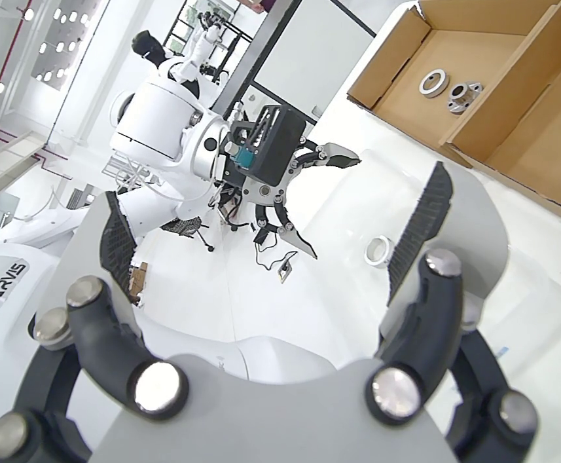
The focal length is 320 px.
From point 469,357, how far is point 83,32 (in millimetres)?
5756

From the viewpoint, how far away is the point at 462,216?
8.3cm

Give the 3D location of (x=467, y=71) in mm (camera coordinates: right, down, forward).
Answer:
(302, -256, 466)

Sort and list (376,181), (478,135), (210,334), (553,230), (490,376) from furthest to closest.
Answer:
(210,334), (376,181), (478,135), (553,230), (490,376)

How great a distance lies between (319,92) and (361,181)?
0.539 m

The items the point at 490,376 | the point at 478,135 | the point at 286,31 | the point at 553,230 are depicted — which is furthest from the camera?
the point at 286,31

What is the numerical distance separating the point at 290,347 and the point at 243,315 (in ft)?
6.118

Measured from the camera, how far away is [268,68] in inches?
35.61

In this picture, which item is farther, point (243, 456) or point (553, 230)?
point (553, 230)

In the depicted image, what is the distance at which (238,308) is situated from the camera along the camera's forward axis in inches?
96.85

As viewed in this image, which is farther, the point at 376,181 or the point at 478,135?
the point at 376,181

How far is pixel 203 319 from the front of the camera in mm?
2951

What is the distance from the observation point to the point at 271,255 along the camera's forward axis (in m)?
2.323

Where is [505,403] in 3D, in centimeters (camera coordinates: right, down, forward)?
(4.7, 3.6, 6.9)

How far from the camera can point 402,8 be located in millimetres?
695

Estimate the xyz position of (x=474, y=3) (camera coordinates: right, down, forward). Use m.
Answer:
(0.304, -0.352, 0.425)

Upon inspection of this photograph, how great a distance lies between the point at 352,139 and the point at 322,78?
0.427 m

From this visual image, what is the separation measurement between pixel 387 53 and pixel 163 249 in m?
4.630

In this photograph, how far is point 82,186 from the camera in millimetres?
5396

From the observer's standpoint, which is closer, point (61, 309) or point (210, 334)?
point (61, 309)

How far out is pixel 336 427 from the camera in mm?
59

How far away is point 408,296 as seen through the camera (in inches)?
3.14

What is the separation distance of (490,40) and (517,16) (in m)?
0.069
